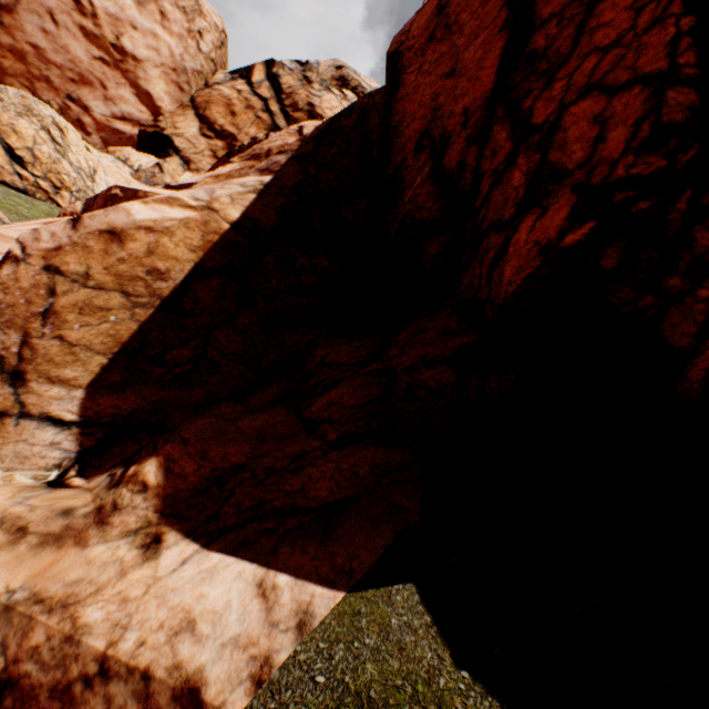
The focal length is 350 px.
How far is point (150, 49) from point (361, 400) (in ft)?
123

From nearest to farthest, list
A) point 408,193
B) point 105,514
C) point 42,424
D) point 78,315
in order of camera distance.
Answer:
point 105,514, point 42,424, point 78,315, point 408,193

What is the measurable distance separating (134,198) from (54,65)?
2245 cm

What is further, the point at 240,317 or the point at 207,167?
the point at 207,167

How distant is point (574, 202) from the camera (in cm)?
555

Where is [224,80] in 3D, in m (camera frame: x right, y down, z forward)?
(-11.75, -24.75, 32.00)

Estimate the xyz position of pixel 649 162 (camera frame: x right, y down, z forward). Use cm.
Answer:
(420, -274, 505)

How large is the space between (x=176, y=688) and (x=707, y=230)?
8474 millimetres

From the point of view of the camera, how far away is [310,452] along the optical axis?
16.7 ft

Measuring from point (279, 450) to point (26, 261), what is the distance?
6.84 m

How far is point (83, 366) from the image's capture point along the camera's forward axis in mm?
7031

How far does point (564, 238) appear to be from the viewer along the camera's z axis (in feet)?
18.4

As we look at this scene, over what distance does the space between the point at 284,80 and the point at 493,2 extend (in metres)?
30.1

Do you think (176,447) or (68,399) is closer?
(176,447)

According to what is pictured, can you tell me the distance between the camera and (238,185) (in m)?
9.07

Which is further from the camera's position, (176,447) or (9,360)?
(9,360)

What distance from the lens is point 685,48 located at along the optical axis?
16.3ft

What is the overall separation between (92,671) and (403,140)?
12084mm

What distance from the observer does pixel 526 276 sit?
5.98m

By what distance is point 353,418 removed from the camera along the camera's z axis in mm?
5348

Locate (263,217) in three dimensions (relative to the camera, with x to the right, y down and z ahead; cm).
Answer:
(-236, -353, 914)

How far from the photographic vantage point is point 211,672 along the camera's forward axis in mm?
3504

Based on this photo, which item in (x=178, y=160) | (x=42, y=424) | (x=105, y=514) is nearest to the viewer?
(x=105, y=514)
